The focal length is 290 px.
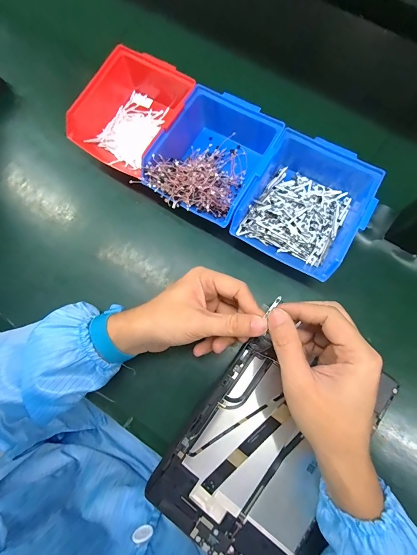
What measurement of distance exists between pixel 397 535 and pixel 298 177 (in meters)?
0.361

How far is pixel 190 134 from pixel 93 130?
13.1 centimetres

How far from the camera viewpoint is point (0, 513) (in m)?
0.245

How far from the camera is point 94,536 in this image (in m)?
0.277

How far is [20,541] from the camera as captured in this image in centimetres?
23.6

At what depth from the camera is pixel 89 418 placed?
429 millimetres

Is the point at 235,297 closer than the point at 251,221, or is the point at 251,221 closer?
the point at 235,297

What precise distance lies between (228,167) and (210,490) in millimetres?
370

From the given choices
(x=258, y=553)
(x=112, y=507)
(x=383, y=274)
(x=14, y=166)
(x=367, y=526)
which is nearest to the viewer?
(x=367, y=526)

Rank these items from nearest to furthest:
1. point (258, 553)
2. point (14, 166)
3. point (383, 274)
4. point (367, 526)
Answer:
point (367, 526) → point (258, 553) → point (383, 274) → point (14, 166)

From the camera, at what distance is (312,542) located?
279mm

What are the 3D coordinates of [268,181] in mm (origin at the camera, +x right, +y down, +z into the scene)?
(77, -125, 382)

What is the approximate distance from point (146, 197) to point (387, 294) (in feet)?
1.084

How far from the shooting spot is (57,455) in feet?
1.217

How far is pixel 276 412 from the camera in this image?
0.304 metres

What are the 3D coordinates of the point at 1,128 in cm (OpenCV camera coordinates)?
(-30.4, -22.0, 43.1)

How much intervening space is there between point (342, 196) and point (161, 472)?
377 millimetres

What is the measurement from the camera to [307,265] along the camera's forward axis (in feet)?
1.150

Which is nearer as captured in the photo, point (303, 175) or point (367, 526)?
point (367, 526)

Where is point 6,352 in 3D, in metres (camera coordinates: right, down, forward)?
(-0.201, 0.075, 0.293)

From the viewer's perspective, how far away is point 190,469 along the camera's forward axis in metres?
0.295

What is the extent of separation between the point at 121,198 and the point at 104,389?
0.241 m

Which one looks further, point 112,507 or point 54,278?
point 54,278
